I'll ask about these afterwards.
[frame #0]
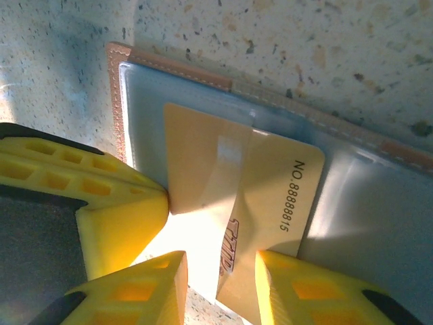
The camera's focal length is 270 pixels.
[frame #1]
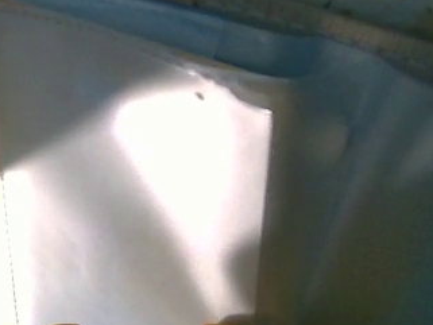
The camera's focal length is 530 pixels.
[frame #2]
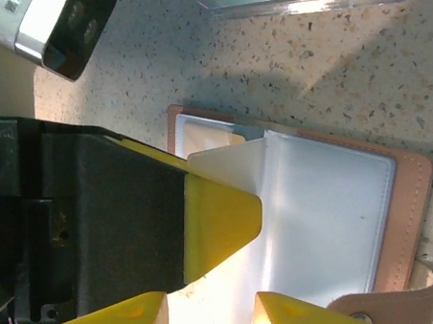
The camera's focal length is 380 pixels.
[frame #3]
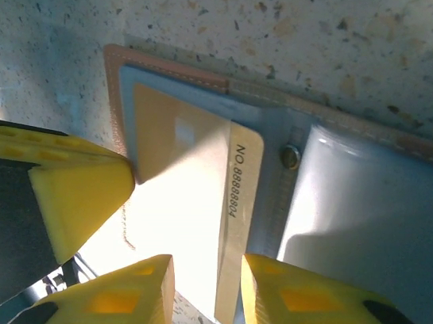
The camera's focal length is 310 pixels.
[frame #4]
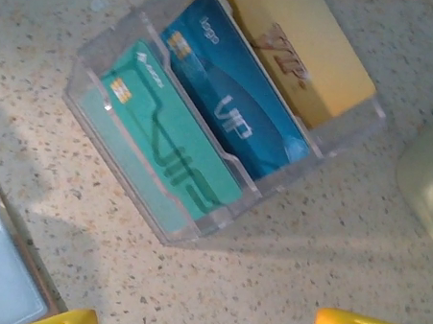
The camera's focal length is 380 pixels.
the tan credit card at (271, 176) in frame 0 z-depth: 8.0 centimetres.
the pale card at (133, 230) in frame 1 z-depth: 8.9 centimetres.
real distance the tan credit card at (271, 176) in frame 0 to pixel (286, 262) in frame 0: 2.6 centimetres.
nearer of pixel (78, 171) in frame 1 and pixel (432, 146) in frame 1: Pixel (432, 146) in frame 1.
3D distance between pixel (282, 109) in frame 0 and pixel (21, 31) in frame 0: 18.2 centimetres.
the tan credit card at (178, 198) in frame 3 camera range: 10.5 centimetres.
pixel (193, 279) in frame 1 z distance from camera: 8.8 centimetres.
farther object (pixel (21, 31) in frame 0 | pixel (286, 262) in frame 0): Pixel (21, 31) in frame 0.
